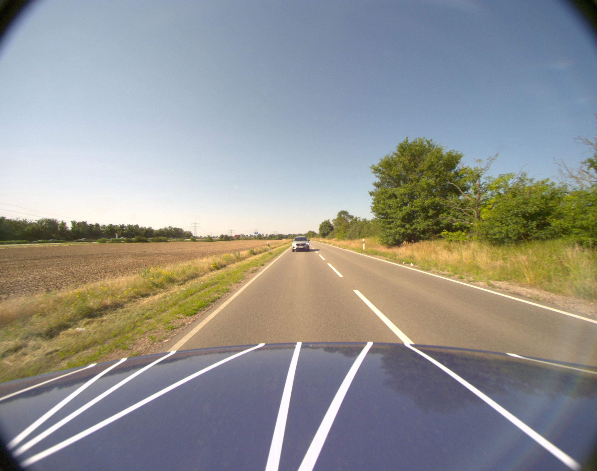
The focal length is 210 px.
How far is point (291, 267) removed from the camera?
37.7 feet

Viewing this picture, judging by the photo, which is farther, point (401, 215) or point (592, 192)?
point (401, 215)

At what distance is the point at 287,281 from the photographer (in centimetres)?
796

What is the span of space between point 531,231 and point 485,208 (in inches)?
133

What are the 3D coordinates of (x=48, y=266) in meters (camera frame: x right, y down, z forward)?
(-16.75, 1.94, 13.99)

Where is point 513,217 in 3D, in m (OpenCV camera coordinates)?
(9.15, -0.87, 8.98)

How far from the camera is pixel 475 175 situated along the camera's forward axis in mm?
11795

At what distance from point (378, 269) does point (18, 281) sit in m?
16.5

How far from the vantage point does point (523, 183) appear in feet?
31.5

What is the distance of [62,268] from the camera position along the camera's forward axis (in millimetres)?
13399

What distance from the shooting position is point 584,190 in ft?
24.0

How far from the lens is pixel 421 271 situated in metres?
9.35

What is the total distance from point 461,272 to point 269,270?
8.31m

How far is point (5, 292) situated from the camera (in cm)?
768

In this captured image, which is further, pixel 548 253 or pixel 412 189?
pixel 412 189

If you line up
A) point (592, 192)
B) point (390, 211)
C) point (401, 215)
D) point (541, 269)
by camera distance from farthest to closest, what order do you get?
point (390, 211)
point (401, 215)
point (592, 192)
point (541, 269)

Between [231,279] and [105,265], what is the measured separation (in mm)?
13293

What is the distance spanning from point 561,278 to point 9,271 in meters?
24.7

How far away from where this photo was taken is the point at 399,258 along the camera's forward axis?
13000 mm

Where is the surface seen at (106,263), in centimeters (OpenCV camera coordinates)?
(-1518, 199, 1644)

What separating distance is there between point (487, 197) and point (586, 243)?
618cm

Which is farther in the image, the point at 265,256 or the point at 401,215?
the point at 265,256

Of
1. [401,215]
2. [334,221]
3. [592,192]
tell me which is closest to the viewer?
[592,192]
